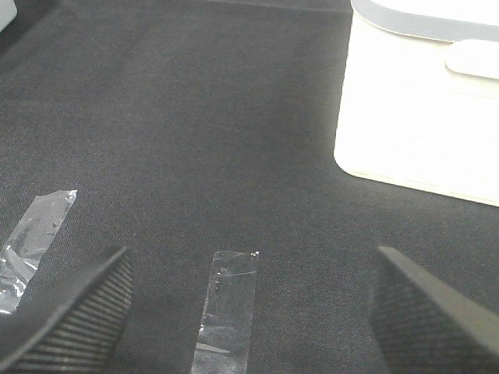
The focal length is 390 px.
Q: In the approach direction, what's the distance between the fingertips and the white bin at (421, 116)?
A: About 0.253 meters along the axis.
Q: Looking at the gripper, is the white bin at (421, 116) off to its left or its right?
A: Pretty sure it's right.
